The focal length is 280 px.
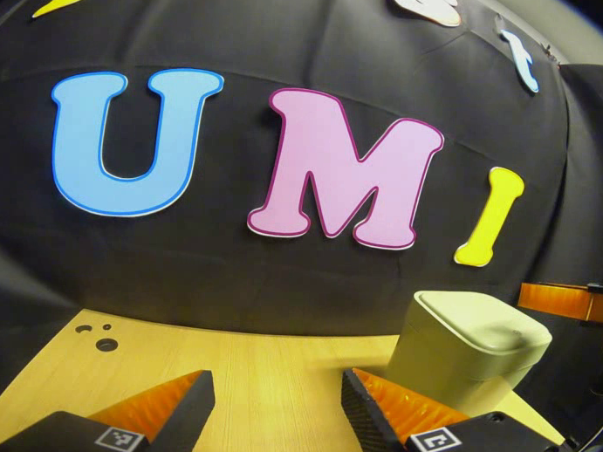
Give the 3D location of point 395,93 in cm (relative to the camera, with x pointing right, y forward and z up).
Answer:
(18.9, 47.3, 29.8)

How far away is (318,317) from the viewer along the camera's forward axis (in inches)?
23.98

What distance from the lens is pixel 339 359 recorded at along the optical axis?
574 mm

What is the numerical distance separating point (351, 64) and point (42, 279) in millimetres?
838

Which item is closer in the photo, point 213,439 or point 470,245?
point 213,439

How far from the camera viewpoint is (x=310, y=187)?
1.639ft

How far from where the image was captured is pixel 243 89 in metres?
0.42

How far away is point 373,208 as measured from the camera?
53.5 centimetres

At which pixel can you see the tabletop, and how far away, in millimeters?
[276,417], 365 millimeters

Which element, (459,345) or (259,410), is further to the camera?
(259,410)

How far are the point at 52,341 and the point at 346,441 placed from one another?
0.64m

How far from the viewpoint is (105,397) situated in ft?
0.98

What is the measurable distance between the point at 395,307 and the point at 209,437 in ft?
1.72

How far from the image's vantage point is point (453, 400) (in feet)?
0.81

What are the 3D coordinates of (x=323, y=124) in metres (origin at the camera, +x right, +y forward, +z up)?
(0.041, 0.465, 0.204)

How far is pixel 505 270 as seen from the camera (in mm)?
690

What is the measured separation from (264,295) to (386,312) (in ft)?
1.02

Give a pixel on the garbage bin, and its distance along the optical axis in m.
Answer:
(467, 348), 0.247 m
